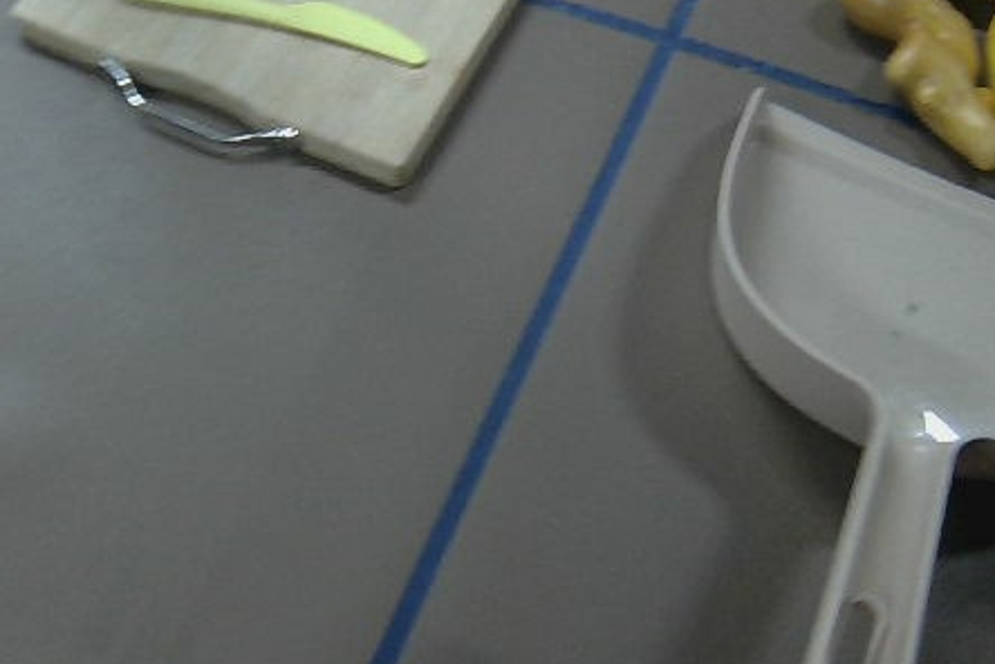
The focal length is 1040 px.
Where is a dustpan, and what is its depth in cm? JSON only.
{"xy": [935, 321], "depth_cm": 48.9}
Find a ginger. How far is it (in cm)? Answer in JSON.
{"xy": [935, 63], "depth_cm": 52.5}
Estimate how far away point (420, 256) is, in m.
0.506
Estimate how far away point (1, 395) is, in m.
0.473
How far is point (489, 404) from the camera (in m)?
0.471
